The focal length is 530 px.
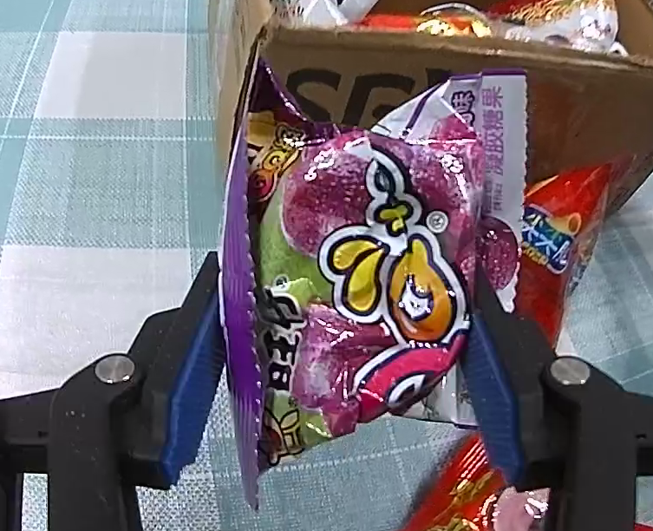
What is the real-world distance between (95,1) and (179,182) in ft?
0.618

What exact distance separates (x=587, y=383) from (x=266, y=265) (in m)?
0.071

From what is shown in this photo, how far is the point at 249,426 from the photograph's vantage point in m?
0.111

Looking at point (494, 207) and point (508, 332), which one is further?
point (494, 207)

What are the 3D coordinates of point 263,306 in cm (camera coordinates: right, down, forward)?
(-1.4, 0.9, 11.7)

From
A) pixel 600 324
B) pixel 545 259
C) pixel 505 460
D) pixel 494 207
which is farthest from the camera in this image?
pixel 600 324

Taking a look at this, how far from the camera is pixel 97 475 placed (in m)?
0.062

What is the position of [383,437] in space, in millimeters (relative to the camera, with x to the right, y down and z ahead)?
(23, 74, 217)

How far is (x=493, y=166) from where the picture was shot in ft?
0.458

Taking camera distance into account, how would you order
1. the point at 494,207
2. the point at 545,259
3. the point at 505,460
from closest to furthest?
the point at 505,460, the point at 494,207, the point at 545,259

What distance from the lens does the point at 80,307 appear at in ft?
0.721

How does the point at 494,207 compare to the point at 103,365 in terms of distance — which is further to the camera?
the point at 494,207

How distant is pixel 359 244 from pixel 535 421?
2.18 inches

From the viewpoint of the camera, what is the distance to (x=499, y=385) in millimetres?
83

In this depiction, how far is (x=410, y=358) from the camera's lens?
10.7cm

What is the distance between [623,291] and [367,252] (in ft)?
0.775

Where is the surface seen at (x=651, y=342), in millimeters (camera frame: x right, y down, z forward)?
(183, 55, 266)

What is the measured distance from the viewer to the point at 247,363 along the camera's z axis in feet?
0.349

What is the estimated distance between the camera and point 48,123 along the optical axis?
26.8 cm

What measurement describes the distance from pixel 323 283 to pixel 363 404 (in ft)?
0.090

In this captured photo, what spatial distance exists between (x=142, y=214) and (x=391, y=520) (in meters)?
0.179

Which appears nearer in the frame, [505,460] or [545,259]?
[505,460]

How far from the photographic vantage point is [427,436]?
220 millimetres
